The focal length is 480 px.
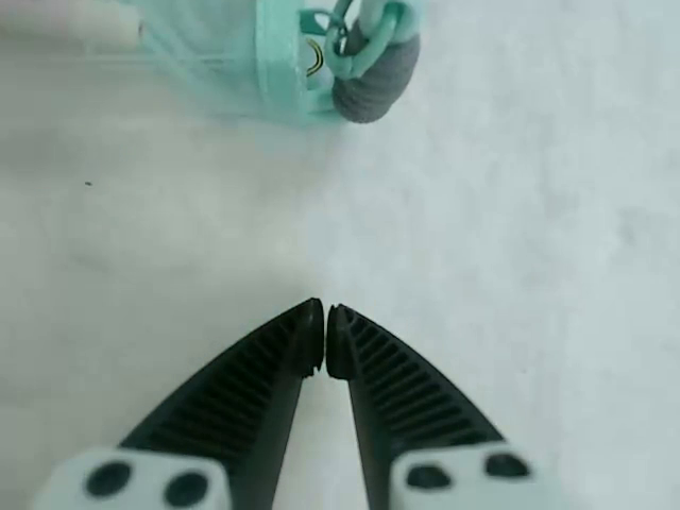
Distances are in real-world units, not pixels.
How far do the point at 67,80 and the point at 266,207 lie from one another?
0.248 ft

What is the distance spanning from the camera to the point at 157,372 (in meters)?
0.153

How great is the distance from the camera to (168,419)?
0.298 ft

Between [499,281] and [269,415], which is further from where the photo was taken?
[499,281]

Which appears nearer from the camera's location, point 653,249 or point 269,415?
point 269,415

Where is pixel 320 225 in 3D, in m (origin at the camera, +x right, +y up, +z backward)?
(-0.011, 0.010, -0.165)

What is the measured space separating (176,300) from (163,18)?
0.293 feet

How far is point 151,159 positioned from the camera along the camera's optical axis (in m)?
0.158

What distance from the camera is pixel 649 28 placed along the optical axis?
0.185m

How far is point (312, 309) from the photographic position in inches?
5.18

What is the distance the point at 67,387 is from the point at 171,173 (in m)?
0.074

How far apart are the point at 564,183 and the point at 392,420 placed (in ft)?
0.417

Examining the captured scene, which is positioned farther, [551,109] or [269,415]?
[551,109]

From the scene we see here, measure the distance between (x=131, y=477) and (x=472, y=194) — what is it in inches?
5.44

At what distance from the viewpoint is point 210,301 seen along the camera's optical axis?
15.7 cm

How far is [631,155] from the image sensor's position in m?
0.184

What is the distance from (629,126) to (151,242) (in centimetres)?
18.0

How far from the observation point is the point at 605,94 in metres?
0.182

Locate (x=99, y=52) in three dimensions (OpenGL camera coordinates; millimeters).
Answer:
(-82, 66, -157)

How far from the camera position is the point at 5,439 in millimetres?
145

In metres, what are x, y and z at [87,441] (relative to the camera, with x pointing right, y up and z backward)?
(-0.081, -0.057, -0.148)
